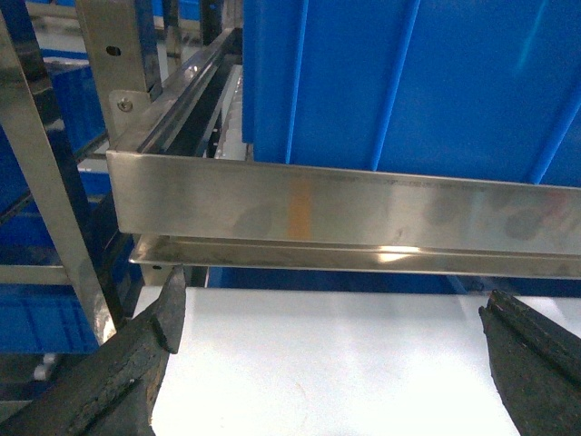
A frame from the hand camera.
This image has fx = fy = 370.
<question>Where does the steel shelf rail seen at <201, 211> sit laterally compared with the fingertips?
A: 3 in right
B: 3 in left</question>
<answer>B: 3 in left</answer>
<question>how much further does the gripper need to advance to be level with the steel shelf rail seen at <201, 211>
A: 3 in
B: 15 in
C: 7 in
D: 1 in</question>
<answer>C: 7 in</answer>
